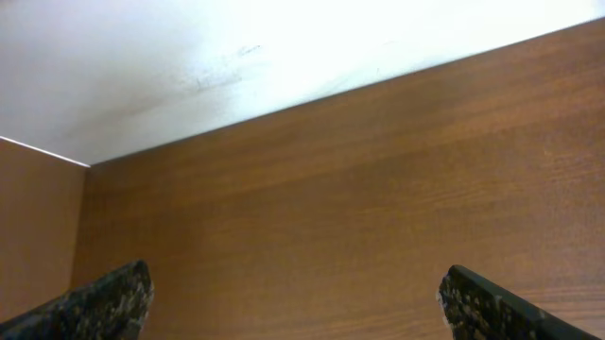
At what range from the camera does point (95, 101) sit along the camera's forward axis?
1.747 ft

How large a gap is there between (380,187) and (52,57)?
0.526m

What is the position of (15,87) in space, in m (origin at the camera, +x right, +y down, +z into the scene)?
(-0.450, -0.131, 0.475)

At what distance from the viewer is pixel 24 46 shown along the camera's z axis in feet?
1.341

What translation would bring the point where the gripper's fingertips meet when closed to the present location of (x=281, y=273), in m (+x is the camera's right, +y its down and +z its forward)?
(-0.037, 0.139, 0.422)

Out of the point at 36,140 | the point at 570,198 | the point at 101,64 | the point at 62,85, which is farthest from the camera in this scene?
the point at 36,140

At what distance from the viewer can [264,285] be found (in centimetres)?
51.9

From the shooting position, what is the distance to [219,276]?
0.549m

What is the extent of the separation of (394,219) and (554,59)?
369 mm

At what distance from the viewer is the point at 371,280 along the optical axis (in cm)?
47.1

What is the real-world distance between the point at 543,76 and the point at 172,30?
0.572m

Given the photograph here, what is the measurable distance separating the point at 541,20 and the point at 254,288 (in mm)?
638

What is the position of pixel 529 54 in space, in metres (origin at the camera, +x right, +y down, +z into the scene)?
(0.379, -0.196, 0.509)

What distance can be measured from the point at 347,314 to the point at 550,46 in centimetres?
54.7

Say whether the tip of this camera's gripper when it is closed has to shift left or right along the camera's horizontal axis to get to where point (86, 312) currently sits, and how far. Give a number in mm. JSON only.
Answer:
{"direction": "left", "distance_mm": 46}

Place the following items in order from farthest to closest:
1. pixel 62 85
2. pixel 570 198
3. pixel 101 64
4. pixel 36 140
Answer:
pixel 36 140 > pixel 62 85 > pixel 101 64 > pixel 570 198

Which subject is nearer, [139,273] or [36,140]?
[139,273]

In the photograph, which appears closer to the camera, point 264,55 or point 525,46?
point 264,55

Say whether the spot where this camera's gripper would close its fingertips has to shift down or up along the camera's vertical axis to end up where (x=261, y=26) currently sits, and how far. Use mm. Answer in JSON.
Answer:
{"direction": "up", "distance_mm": 235}

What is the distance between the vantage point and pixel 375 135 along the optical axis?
546 mm

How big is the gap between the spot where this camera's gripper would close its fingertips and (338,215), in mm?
431

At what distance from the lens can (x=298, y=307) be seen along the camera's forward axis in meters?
0.490

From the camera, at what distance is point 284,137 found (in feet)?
1.978

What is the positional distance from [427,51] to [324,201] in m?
0.311

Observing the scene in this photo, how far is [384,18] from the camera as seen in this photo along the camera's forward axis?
0.441 meters

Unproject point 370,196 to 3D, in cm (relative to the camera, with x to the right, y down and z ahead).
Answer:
(11.0, 4.4, 51.4)

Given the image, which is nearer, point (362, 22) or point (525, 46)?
point (362, 22)
